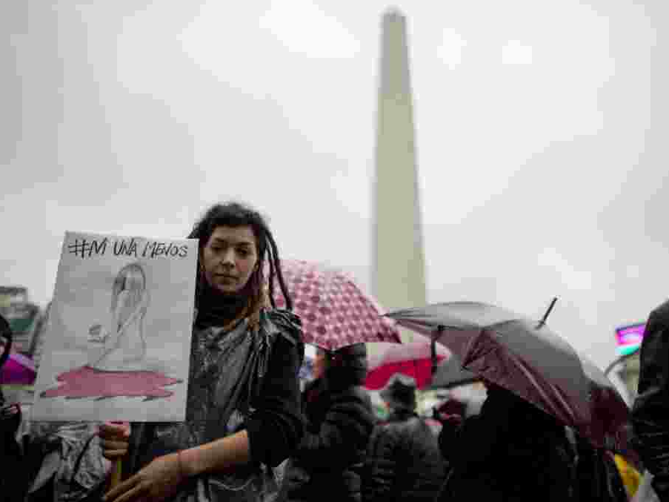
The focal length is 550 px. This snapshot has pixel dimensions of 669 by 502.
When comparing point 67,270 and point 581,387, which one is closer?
point 67,270

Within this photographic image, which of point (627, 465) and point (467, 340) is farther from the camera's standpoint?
point (627, 465)

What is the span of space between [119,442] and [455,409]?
2409 millimetres

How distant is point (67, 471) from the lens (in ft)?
4.83

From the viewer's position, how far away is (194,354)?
61.5 inches

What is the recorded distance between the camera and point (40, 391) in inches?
52.1

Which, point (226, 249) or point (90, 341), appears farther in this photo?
point (226, 249)

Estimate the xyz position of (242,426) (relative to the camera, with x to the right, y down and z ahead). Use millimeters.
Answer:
(-246, 470, 1478)

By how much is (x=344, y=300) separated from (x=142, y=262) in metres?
2.27

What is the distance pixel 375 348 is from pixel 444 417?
9.76m

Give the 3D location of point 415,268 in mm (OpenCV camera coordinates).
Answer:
(3857, 807, 26231)

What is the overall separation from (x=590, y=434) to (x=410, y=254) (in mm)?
23530

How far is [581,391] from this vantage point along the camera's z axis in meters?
2.69

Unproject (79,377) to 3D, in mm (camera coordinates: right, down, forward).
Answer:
(-630, 313, 1363)

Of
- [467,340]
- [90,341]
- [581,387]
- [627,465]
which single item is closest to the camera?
[90,341]

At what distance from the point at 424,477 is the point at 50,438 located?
264 cm

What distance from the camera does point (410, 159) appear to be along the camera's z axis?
2595cm

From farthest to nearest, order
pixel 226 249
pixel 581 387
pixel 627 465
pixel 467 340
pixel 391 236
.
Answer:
pixel 391 236
pixel 627 465
pixel 467 340
pixel 581 387
pixel 226 249

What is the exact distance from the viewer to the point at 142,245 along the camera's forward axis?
150cm

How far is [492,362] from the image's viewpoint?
2.85 metres

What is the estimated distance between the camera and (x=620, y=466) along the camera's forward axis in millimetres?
4362

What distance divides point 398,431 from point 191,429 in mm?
2867

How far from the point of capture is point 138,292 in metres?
1.47
